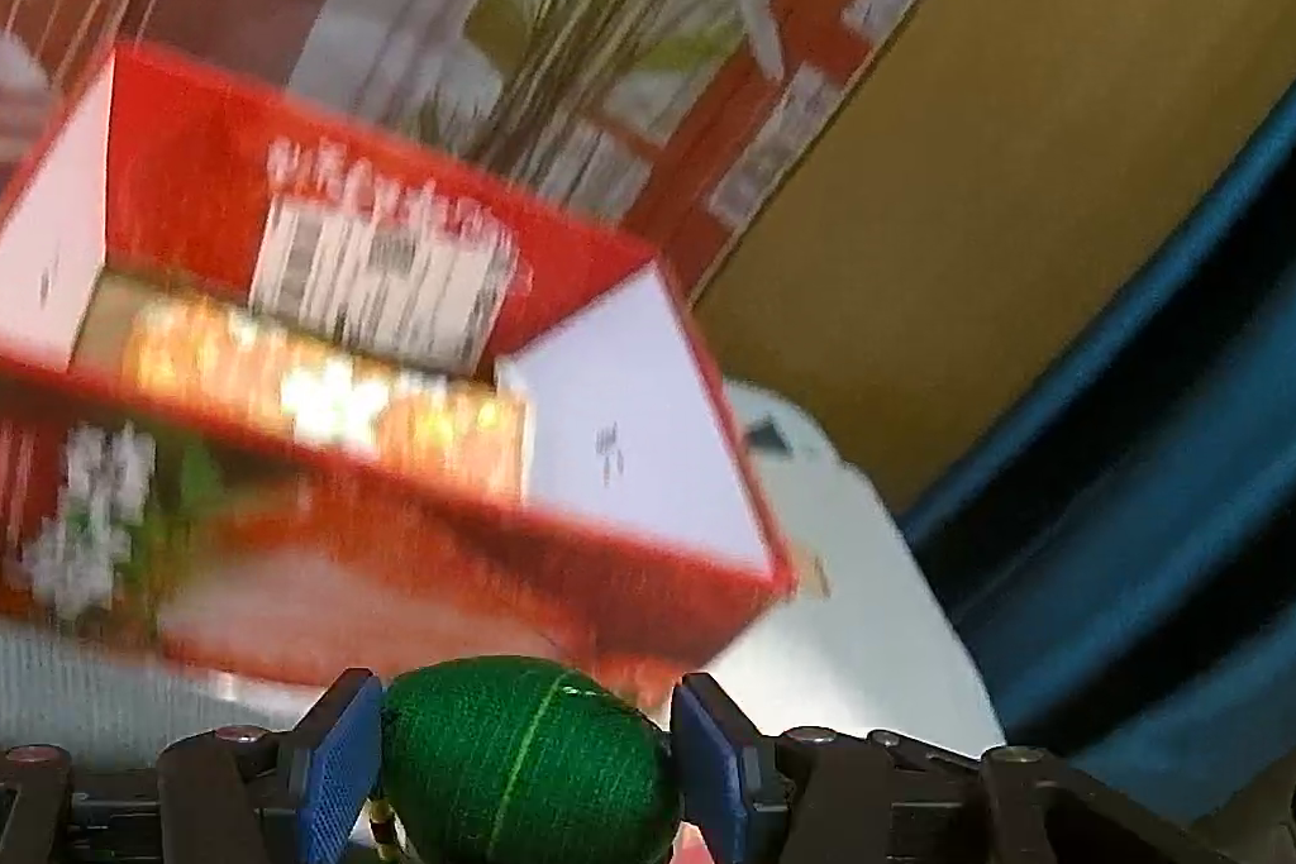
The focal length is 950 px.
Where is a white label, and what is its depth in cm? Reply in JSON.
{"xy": [403, 290], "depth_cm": 47.7}
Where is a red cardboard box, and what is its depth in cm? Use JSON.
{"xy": [80, 501], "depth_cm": 26.0}
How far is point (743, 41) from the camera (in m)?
0.633
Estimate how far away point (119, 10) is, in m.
0.519
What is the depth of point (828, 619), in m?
0.563
